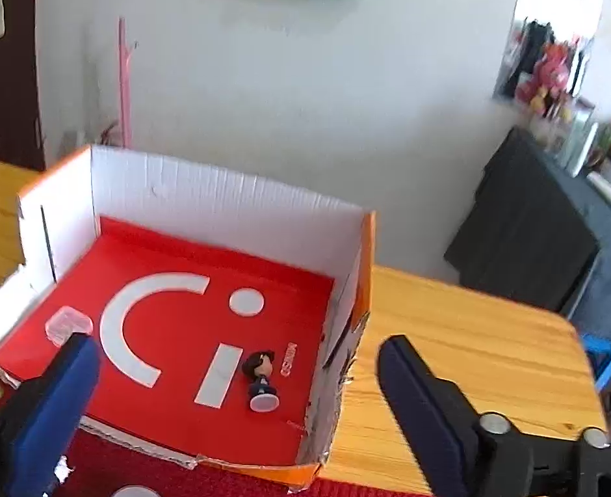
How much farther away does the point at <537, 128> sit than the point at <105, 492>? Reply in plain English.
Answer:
Roughly 33.4 inches.
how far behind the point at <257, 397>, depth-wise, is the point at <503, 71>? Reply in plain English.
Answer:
That's about 30.5 inches.
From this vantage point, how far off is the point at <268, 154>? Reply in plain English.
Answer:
The depth is 54.4 inches.
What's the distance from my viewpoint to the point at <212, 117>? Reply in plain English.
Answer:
Its depth is about 52.7 inches.
